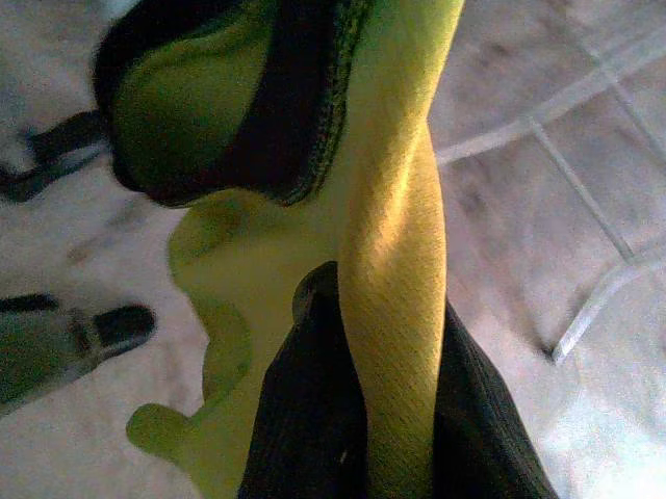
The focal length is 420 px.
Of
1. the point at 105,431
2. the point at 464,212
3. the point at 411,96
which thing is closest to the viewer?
the point at 411,96

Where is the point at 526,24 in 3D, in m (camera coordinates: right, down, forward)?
(0.414, -0.474, 0.908)

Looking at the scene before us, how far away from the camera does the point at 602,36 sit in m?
0.96

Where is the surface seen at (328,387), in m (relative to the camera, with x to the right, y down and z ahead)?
(-0.001, 0.020, 0.058)

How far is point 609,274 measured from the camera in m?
0.90

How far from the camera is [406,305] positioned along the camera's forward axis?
0.06 m

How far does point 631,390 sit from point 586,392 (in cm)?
12.0

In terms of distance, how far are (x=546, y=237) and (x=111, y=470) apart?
0.88m

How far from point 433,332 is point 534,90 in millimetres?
991

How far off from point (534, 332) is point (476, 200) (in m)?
0.29

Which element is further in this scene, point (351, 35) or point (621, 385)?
point (621, 385)

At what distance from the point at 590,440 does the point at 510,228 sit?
46.3cm

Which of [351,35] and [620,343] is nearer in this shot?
[351,35]

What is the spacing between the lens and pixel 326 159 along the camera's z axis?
72 millimetres

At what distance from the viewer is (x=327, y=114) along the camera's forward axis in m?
0.07

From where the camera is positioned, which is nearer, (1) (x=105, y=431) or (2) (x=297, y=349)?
(2) (x=297, y=349)

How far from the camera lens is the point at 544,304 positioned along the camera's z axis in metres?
0.85

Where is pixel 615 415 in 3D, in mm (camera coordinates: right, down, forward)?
(587, 357, 878)

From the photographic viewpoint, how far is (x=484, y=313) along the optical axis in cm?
80.7

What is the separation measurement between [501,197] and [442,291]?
0.85 metres

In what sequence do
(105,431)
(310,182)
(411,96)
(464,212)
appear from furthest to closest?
(464,212) → (105,431) → (310,182) → (411,96)

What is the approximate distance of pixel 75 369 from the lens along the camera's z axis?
339mm

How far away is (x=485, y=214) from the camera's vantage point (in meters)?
0.83
